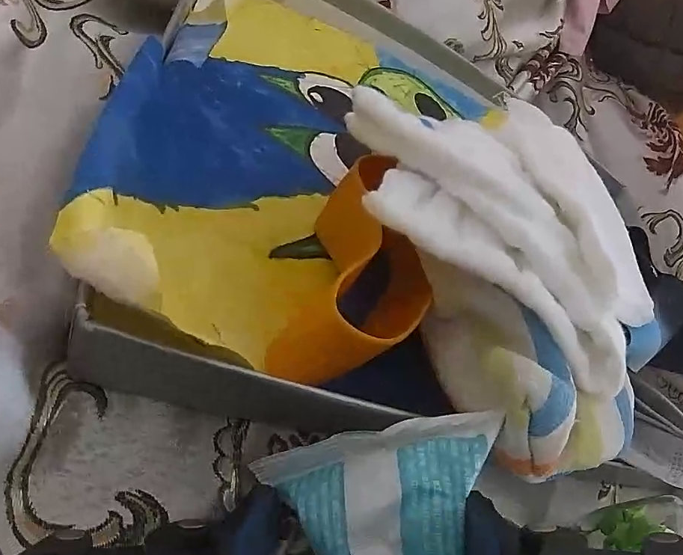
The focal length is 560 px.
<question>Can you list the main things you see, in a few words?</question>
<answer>Painted sheet, shallow box, orange band, white glove-like cloth, striped cloth, teal-and-white packet, patterned fabric</answer>
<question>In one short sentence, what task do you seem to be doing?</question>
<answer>I seem to be moving a teal-and-white packet near a shallow box of mixed items.</answer>
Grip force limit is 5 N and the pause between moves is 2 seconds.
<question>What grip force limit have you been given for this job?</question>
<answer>5 N</answer>
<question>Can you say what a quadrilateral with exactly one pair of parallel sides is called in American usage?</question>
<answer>A trapezoid</answer>
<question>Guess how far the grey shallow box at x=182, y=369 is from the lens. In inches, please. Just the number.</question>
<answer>5.4</answer>
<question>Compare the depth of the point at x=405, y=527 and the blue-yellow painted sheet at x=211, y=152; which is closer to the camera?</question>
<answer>point at x=405, y=527</answer>
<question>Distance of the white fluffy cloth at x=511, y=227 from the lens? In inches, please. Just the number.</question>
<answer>6.4</answer>
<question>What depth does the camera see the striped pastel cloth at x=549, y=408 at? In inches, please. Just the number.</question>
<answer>5.8</answer>
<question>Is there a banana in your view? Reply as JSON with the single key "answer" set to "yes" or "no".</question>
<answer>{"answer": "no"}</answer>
